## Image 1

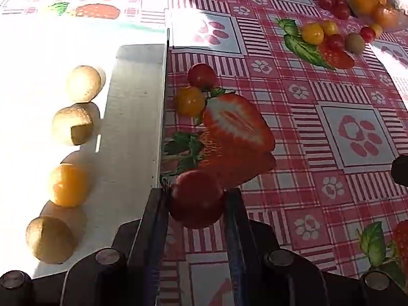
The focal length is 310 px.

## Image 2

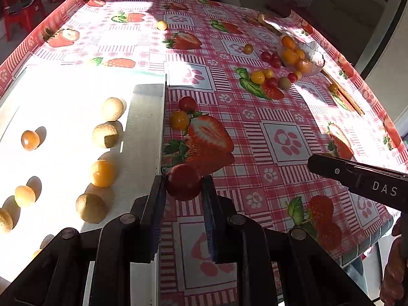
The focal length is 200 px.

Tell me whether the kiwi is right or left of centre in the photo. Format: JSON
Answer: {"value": "left"}
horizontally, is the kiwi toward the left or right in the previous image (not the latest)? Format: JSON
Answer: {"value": "left"}
